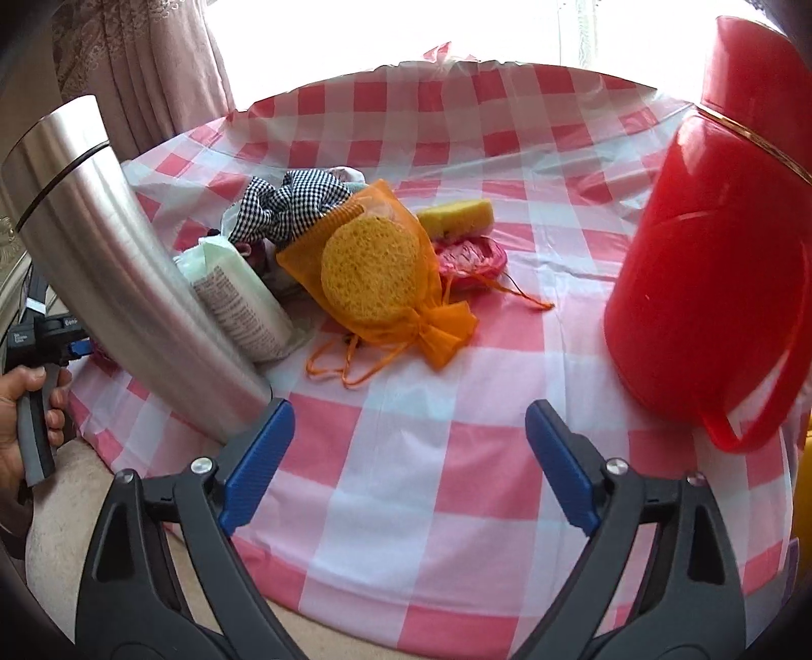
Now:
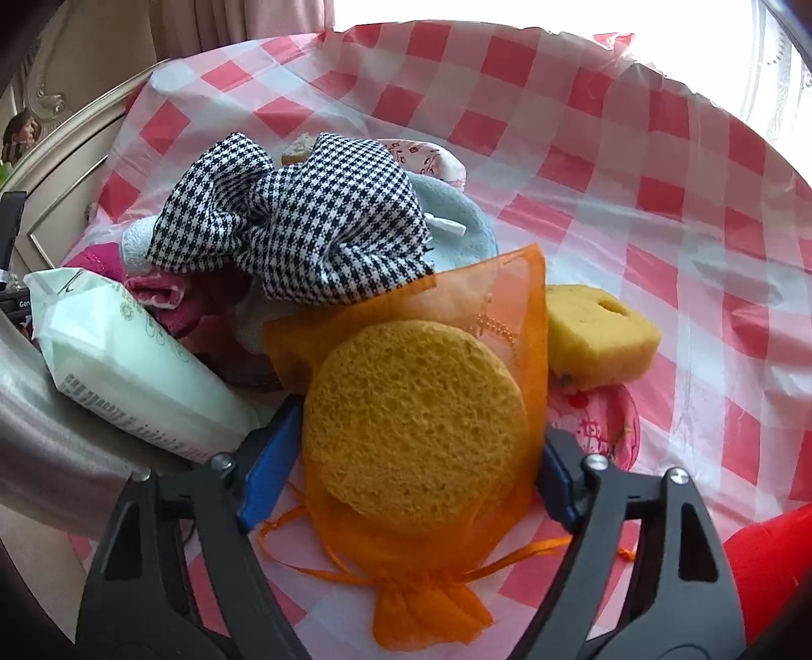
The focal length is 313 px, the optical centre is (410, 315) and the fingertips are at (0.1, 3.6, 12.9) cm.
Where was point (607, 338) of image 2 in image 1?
[456, 209]
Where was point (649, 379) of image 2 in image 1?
[513, 235]
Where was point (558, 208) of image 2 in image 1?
[430, 179]
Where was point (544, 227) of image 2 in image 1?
[423, 191]
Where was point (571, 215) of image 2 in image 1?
[439, 178]
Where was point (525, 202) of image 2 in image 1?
[408, 183]
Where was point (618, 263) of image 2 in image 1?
[477, 192]
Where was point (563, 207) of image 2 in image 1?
[433, 176]
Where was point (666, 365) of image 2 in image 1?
[524, 226]
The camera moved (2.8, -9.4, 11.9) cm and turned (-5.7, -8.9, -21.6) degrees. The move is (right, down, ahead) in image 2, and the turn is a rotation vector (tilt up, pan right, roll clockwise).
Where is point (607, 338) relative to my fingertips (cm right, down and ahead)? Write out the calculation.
Match in image 1: (456, 209)
Lens distortion: too large to triangulate
Depth ≈ 10.7 cm
Right of the camera ≈ 7.9 cm
Down from the camera ≈ 0.9 cm
Offset = (right, down, depth) − fingertips = (7.9, 0.9, 10.7) − (0.1, 3.6, 12.9) = (7.8, -2.7, -2.2) cm
Between the fingers? no
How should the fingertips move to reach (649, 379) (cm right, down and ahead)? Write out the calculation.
Match in image 1: (513, 235)
Lens distortion: too large to triangulate
Depth ≈ 14.3 cm
Right of the camera ≈ 14.2 cm
Down from the camera ≈ 3.8 cm
Offset = (right, down, depth) − fingertips = (14.2, 3.8, 14.3) − (0.1, 3.6, 12.9) = (14.1, 0.2, 1.4) cm
Between the fingers? no
